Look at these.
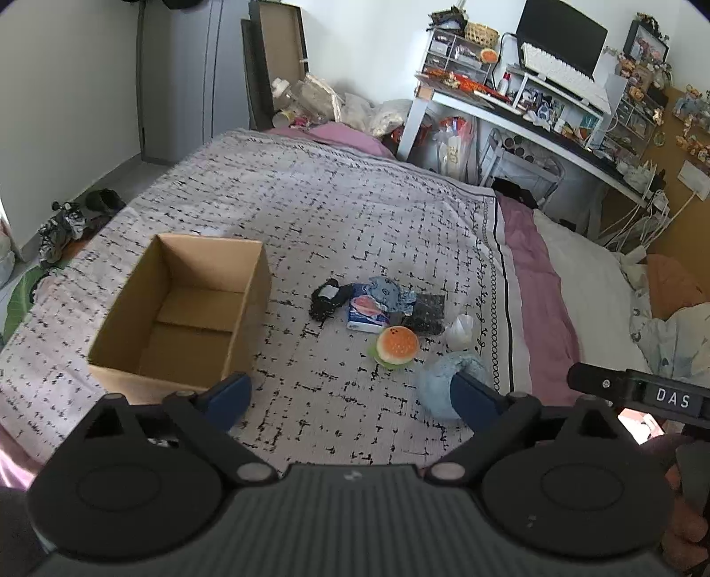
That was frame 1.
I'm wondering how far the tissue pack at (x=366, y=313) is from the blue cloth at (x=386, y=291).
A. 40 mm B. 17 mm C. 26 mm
A.

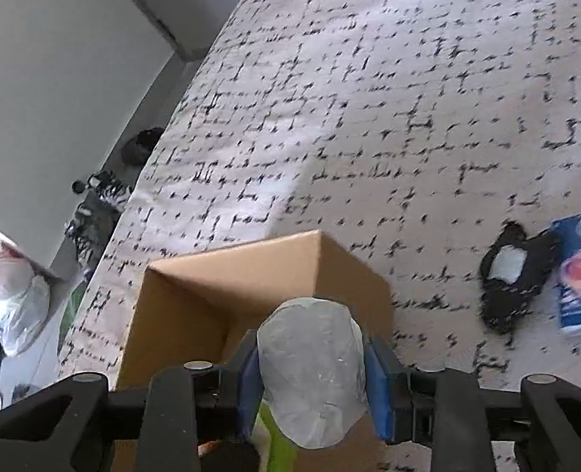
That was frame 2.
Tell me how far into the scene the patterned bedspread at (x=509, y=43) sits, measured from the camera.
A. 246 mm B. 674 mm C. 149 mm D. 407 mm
D.

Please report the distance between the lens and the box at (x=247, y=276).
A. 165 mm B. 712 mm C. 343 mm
C.

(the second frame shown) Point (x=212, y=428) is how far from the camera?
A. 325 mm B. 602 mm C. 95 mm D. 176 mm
C.

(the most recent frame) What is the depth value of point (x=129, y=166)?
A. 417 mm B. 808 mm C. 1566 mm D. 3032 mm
C.

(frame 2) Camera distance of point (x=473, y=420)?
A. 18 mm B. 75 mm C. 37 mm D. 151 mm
B.

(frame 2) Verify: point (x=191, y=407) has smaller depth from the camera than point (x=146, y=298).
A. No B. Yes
B.

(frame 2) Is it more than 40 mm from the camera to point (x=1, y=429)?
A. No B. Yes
B.

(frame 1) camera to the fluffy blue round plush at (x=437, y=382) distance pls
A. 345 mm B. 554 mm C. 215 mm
A.

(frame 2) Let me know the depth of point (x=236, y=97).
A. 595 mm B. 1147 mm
A.

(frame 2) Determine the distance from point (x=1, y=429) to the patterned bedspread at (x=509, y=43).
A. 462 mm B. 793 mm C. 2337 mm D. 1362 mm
A.

